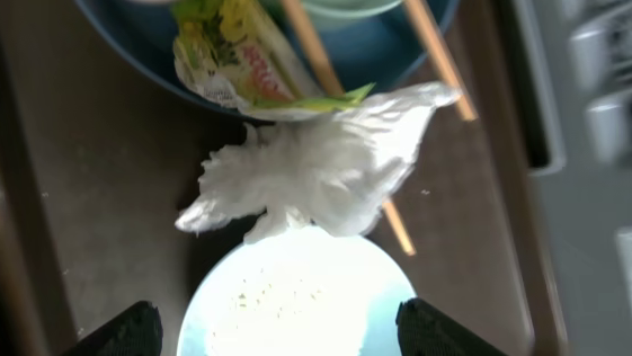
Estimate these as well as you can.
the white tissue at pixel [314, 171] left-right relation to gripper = right
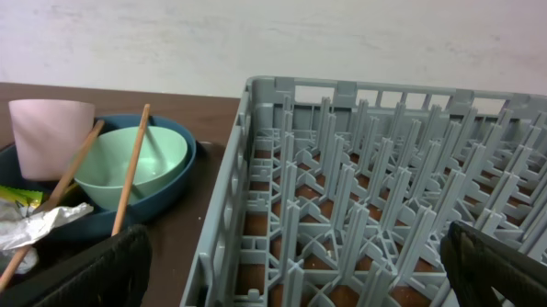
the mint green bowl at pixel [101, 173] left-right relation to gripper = left
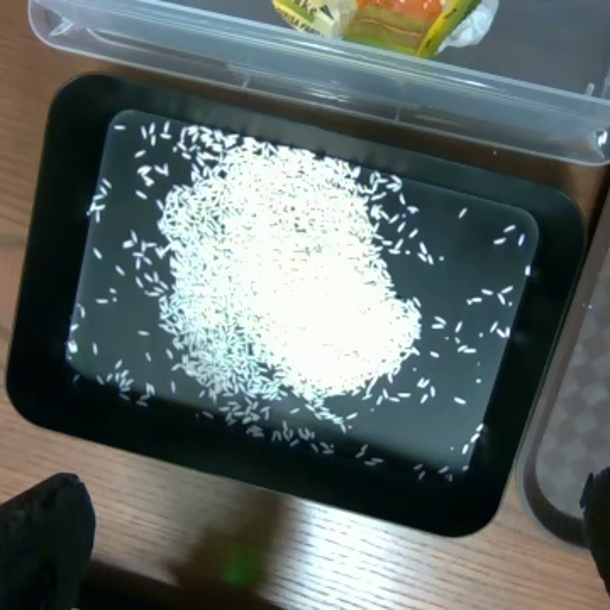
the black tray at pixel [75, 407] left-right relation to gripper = left
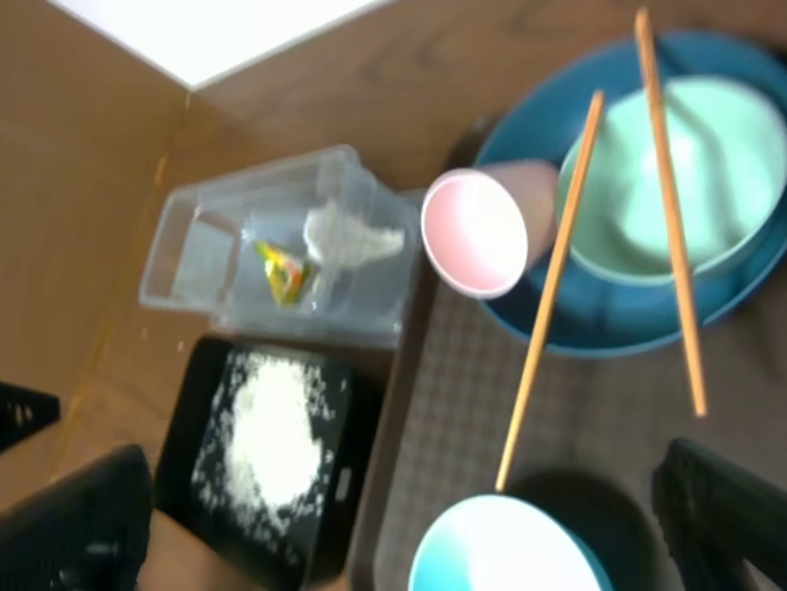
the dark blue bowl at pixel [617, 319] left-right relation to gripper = right
